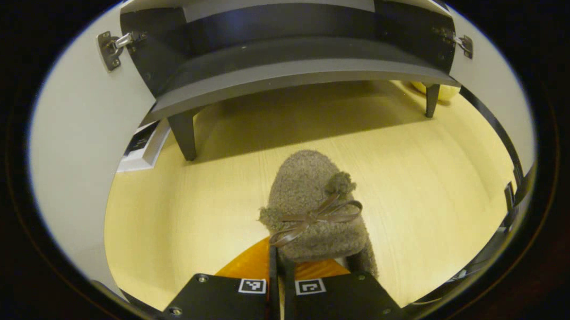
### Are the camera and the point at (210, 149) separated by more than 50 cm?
No.

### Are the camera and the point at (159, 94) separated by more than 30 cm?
No.

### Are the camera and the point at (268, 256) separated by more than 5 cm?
Yes.

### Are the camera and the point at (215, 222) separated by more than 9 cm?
Yes.

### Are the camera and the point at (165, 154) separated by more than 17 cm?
Yes.

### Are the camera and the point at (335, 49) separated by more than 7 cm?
Yes.

